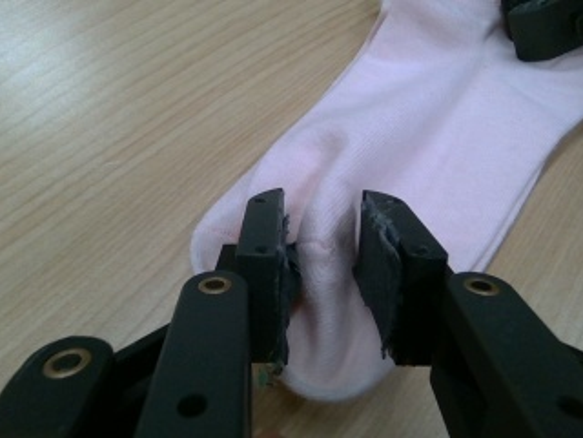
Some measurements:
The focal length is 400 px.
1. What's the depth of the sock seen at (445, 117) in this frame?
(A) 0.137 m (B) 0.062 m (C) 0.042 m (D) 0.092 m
(A)
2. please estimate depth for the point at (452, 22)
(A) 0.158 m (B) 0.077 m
(A)
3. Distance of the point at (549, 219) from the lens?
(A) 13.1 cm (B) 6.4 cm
(A)
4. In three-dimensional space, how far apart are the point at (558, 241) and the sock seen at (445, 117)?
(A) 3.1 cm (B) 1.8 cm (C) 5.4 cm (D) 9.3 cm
(C)
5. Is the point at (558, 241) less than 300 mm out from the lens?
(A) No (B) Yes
(B)
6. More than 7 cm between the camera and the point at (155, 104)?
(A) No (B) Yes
(B)
